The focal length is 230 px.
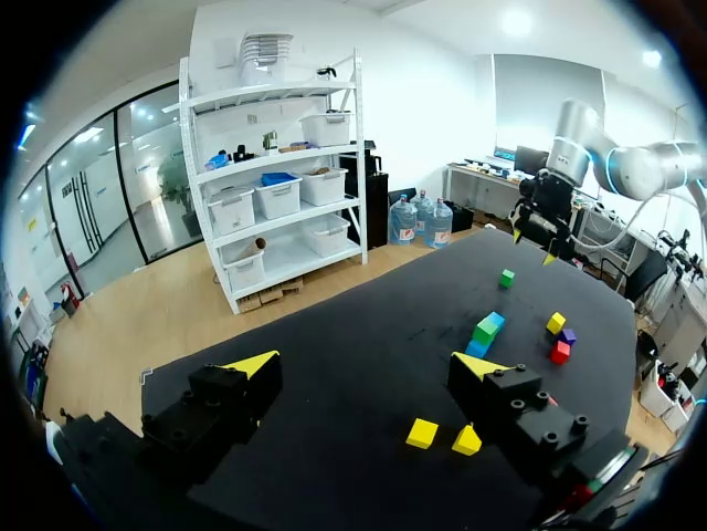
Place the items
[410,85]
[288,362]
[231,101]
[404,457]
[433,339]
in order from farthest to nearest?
[410,85], [231,101], [433,339], [288,362], [404,457]

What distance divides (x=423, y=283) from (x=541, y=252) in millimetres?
520

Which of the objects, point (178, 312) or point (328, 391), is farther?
point (178, 312)

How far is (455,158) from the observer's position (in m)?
2.577

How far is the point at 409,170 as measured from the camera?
7.641ft

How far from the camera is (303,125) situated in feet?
4.521

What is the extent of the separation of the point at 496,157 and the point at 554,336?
121.15 inches

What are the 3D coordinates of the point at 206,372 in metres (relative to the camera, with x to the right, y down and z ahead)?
(-0.061, 0.039, 0.068)

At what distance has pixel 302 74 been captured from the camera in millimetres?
1139

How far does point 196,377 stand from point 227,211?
4.477 feet

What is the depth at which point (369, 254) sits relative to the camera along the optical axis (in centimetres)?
205.0

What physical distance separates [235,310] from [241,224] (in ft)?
1.965

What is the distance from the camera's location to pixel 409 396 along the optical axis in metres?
0.299

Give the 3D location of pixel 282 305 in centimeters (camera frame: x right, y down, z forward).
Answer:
(-56.2, 24.3, 152.1)

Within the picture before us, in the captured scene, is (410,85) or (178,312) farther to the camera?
(410,85)

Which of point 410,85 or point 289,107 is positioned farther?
point 410,85

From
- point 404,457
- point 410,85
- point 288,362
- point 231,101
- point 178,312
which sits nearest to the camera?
point 404,457

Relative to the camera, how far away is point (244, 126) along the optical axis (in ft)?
4.266

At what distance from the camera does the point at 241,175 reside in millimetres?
1435

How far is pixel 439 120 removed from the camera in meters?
2.206

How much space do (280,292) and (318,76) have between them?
1.551 meters

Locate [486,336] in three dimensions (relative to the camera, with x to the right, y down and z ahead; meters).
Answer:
(0.193, 0.104, 0.320)

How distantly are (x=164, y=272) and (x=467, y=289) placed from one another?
109.62 inches
